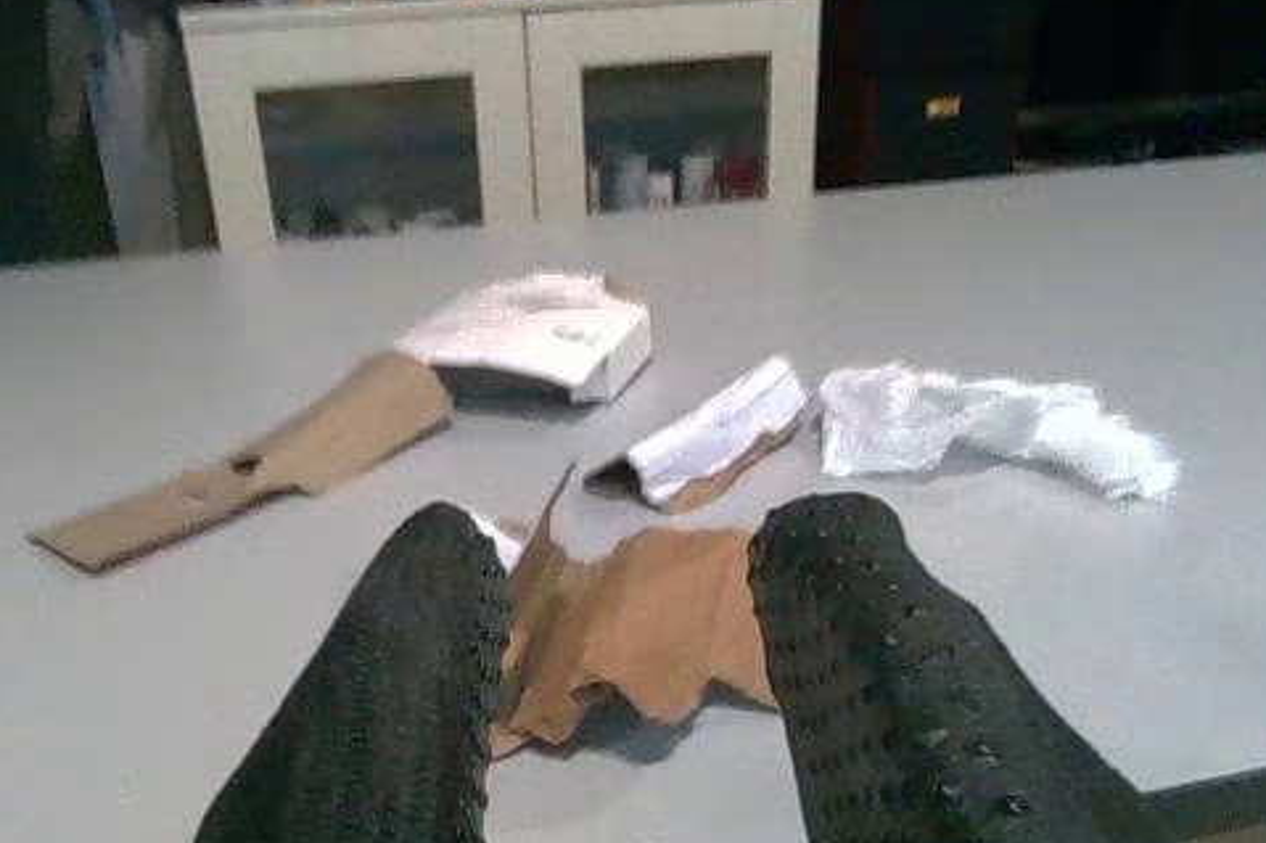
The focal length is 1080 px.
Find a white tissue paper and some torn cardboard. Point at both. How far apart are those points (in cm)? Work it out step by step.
White tissue paper: at (897, 418), depth: about 38.6 cm
Torn cardboard: at (387, 405), depth: about 43.2 cm
Difference in the image plane: about 19.0 cm
Depth difference = 43.2 - 38.6 = 4.6 cm
Distance = sqrt(difference in the image plane^2 + depth difference^2) = sqrt(19.0^2 + 4.6^2) = 19.5 cm
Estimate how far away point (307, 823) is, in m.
0.06
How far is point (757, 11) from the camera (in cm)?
124.5
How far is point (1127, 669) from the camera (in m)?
0.27
